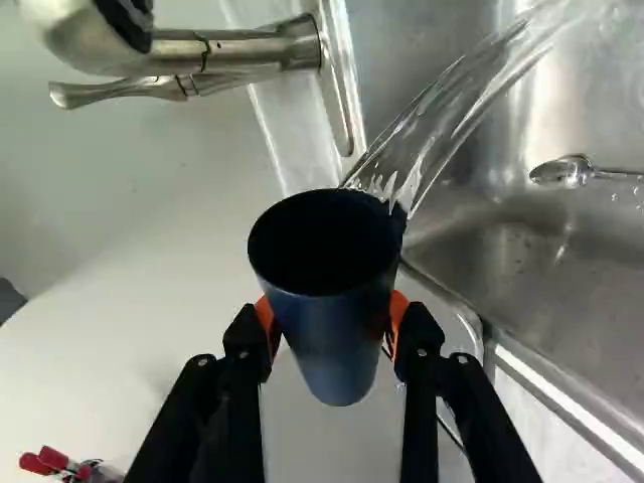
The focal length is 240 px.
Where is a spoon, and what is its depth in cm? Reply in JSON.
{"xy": [564, 172], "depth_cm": 27.8}
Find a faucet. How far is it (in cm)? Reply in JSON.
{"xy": [242, 50], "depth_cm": 22.1}
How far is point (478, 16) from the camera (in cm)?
26.6
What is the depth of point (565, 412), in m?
0.18
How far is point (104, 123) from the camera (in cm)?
31.5
